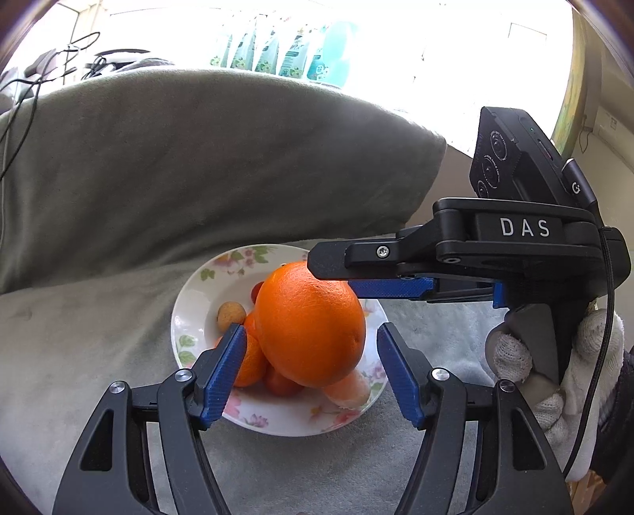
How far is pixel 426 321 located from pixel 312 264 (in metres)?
0.211

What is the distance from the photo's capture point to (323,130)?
24.2 cm

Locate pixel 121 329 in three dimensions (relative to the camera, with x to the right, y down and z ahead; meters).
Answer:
(-0.163, 0.056, 0.155)

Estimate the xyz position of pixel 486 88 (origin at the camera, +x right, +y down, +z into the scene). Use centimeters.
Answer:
(132.3, -133.3, 112.4)

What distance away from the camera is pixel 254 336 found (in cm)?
16.1

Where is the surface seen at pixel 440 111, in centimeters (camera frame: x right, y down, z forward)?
(85.4, -101.4, 122.1)

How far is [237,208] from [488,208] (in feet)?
0.807

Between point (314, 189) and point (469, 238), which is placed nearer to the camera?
point (469, 238)

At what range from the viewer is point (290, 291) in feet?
0.403

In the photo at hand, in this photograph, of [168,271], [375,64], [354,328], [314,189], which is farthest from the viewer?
[375,64]

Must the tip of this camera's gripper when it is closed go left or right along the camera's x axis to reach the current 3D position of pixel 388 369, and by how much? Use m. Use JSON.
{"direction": "right", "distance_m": 0.034}

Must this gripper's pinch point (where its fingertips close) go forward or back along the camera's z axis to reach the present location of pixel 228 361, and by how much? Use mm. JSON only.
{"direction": "back", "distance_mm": 41}

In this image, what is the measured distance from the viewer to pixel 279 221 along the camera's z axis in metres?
0.299

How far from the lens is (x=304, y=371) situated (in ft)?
0.385

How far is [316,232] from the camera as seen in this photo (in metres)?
0.339

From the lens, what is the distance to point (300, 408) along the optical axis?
145mm

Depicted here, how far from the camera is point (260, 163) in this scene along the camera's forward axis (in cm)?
23.6

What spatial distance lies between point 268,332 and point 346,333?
0.040 m

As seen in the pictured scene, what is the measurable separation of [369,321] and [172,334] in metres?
0.164

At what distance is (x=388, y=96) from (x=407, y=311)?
4.165 feet

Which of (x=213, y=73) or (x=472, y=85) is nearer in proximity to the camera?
(x=213, y=73)

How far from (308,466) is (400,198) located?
38.2 centimetres

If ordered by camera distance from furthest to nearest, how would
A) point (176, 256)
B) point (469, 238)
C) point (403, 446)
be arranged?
point (176, 256)
point (403, 446)
point (469, 238)

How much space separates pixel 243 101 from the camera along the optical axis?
0.599ft

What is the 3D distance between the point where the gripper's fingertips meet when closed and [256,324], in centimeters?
3.2

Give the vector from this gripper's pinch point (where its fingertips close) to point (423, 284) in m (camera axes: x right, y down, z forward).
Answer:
(0.072, -0.021, 0.016)
